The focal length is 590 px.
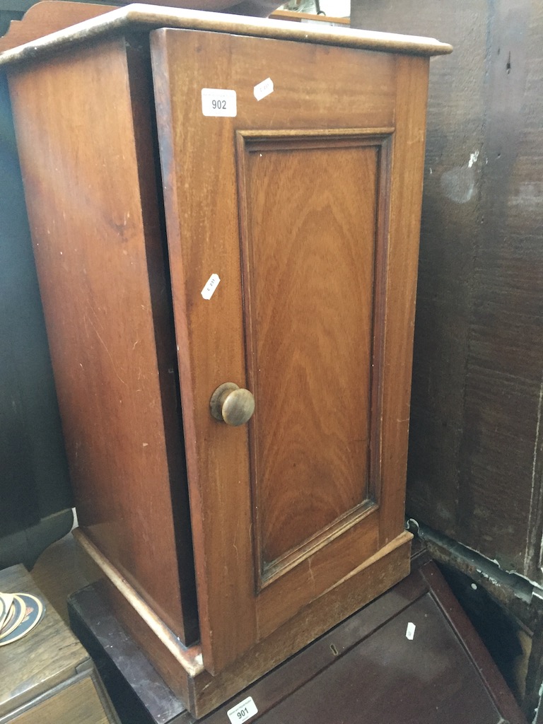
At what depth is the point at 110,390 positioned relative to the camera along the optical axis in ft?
2.77

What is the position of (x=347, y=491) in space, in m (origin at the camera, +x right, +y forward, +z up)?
(0.13, 0.98, -0.22)

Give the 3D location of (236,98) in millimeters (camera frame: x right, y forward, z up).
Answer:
(-38, 642, 287)

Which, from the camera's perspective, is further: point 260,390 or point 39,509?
point 39,509

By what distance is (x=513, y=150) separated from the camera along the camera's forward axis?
3.08 feet

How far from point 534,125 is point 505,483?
0.62 m

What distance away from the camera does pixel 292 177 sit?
741 mm

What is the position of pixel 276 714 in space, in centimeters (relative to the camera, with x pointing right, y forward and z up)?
(1, 93, -56)

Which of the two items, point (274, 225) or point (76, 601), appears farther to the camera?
point (76, 601)

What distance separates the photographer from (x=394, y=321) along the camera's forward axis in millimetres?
938

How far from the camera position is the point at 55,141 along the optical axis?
786 mm

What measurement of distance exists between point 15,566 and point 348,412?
2.16 feet

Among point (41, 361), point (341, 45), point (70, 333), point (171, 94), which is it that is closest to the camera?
point (171, 94)

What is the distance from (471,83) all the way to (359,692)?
104 centimetres

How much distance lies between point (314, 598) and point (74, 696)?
38cm

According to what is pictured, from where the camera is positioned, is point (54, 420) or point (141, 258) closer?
point (141, 258)

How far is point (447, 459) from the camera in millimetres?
1196

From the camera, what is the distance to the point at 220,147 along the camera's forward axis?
2.09 ft

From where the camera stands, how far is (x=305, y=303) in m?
0.81

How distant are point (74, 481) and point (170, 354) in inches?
19.9

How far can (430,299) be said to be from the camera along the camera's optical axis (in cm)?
113

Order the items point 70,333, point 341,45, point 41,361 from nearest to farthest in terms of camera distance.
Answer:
point 341,45
point 70,333
point 41,361

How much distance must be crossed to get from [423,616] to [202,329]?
2.61 feet
